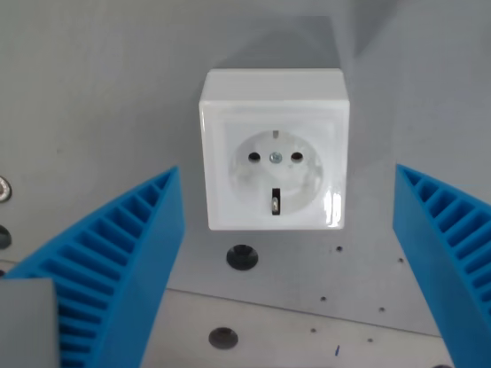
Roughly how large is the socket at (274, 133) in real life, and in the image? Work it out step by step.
True span ~ 7.4 cm
Endpoints: (274, 69), (274, 229)
Span in pixels = 229 - 69 = 160 px
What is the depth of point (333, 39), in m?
0.25
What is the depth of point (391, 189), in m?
0.28
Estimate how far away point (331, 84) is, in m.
0.23
